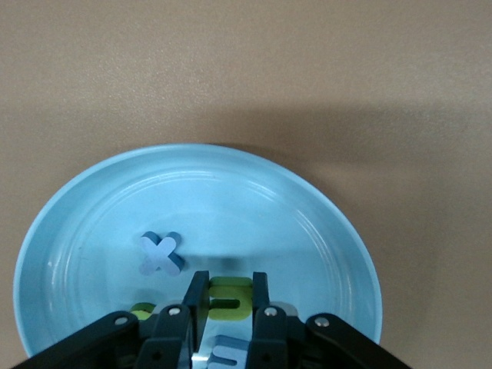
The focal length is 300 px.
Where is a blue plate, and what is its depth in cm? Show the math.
Pixel: (247, 217)
Edge pixels: (20, 252), (361, 239)
Span in the image = sqrt((361 - 20)^2 + (252 - 239)^2) = 341 px
Actual span: about 17.4 cm
Depth = focal length * actual span / span in the image = 300 * 17.4 / 341 = 15.3 cm
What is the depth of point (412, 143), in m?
0.161
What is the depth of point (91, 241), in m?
0.173
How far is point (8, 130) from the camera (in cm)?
16.5
